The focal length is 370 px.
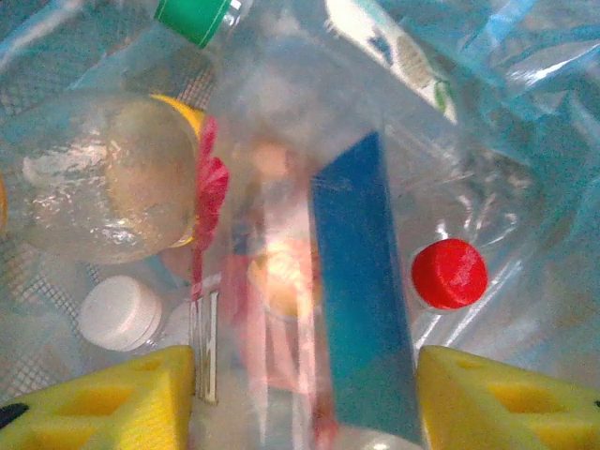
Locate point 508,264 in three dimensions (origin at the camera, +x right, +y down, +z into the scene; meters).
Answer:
(0.097, 0.017, 0.171)

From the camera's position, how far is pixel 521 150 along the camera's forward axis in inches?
6.61

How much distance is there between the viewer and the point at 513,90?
15.8 centimetres

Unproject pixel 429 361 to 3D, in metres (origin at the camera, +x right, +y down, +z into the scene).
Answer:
(0.030, 0.031, 0.085)

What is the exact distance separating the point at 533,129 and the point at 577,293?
7.2 cm

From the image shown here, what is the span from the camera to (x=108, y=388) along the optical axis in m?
0.070

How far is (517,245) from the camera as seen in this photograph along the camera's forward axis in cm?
17.1

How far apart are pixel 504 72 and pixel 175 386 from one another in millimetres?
172

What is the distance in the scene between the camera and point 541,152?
163 mm

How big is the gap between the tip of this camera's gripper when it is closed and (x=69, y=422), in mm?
52

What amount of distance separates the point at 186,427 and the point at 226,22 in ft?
0.389

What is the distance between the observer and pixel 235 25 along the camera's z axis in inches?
4.79

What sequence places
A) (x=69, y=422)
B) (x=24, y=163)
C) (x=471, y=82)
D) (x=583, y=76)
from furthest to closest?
(x=471, y=82) → (x=583, y=76) → (x=24, y=163) → (x=69, y=422)

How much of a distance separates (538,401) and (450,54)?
5.77 inches

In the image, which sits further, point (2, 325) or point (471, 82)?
point (471, 82)

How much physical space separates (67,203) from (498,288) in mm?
180

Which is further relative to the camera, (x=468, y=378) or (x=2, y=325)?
(x=2, y=325)

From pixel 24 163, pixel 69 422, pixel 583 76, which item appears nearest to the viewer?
pixel 69 422

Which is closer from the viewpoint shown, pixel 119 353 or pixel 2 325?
pixel 2 325

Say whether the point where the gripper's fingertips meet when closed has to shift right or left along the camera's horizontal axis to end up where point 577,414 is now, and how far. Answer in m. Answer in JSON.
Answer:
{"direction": "right", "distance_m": 0.044}

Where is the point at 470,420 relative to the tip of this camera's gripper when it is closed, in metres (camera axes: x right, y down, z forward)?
(0.029, 0.000, -0.027)

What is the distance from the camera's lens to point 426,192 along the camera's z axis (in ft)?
0.576

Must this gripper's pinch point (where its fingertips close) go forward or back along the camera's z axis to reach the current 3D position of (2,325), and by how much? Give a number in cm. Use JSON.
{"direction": "forward", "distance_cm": 4.1}

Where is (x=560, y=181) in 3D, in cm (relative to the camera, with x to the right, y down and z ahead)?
(11.6, -2.1, 16.3)

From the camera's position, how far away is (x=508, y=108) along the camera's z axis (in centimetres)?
16.2

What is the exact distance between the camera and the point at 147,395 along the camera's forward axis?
67mm

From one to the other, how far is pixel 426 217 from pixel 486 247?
0.033 meters
